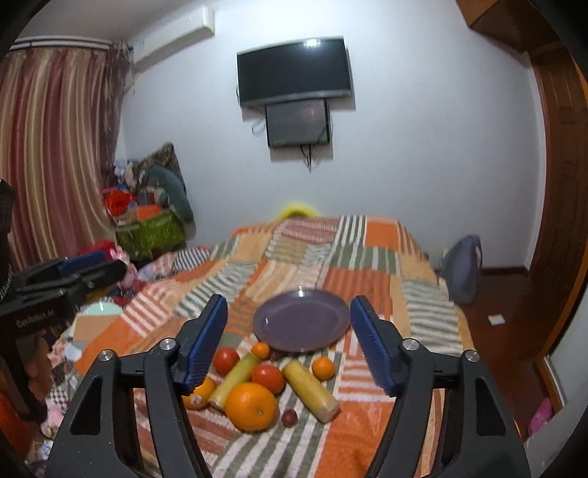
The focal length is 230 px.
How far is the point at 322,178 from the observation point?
1.415 meters

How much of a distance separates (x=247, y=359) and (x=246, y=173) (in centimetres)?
138.8

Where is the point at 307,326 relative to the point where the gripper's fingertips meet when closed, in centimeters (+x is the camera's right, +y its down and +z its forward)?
(3.7, 12.3, 28.9)

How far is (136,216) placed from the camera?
1327 mm

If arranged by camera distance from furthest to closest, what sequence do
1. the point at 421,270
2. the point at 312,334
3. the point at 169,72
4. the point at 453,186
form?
1. the point at 169,72
2. the point at 453,186
3. the point at 421,270
4. the point at 312,334

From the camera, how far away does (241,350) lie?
372mm

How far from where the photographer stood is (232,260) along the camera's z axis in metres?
0.718

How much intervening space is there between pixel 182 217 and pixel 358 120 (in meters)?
1.454

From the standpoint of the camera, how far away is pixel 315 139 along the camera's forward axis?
1259mm

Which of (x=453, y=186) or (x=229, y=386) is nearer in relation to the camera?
(x=229, y=386)

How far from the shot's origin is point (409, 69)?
0.975 m

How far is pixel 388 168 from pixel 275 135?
741 mm

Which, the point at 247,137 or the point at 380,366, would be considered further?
the point at 247,137

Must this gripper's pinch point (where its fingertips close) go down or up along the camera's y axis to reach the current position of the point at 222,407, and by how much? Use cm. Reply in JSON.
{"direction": "down", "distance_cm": 17.9}

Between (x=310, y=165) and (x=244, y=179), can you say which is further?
(x=244, y=179)

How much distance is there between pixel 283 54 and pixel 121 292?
1.669 metres

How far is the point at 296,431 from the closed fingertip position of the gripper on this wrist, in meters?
0.213

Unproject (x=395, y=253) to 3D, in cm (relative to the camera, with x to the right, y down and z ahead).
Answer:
(32.9, 3.0, 63.3)

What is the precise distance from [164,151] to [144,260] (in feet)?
2.813

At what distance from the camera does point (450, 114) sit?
1018 millimetres

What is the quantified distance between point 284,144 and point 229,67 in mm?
765

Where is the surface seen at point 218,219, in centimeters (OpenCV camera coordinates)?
(-54.0, -18.8, 171.0)

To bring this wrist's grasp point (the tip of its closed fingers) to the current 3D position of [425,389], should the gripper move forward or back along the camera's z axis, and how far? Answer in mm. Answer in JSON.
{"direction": "back", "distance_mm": 79}

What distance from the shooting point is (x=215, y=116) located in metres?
1.399

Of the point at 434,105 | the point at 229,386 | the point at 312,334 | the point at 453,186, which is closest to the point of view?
the point at 229,386

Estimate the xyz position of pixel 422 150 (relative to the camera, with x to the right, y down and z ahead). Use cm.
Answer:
(85.7, -59.1, 117.6)

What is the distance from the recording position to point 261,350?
1.145ft
